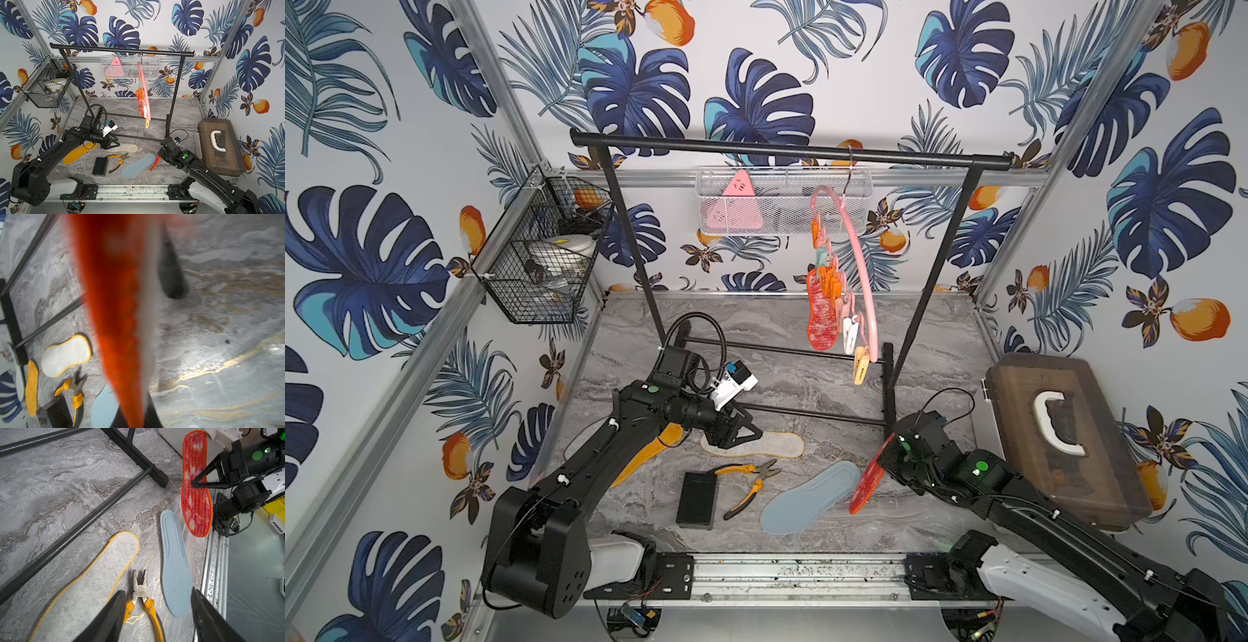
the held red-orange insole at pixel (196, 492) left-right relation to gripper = right
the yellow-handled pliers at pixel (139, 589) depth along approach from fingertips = 94 mm
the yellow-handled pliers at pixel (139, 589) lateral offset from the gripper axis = left: 38 mm
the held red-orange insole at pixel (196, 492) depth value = 285 mm
